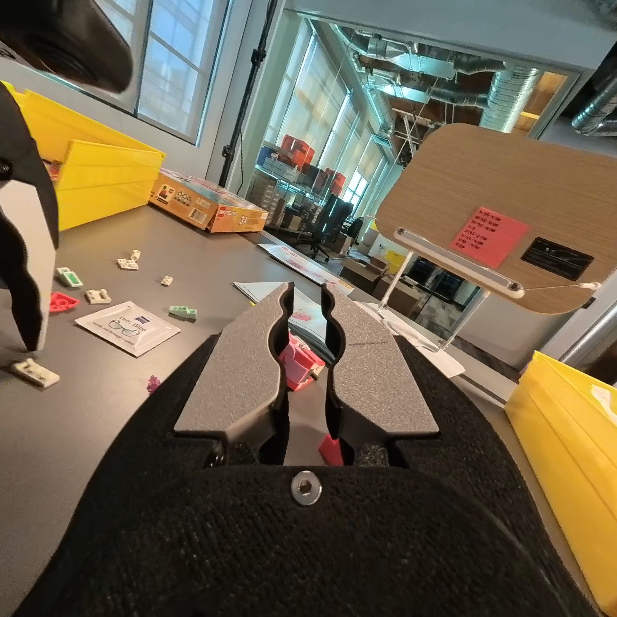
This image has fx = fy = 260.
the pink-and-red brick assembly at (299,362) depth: 0.2 m
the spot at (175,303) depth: 0.3 m
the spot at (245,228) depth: 0.7 m
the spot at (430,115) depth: 4.8 m
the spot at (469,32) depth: 2.1 m
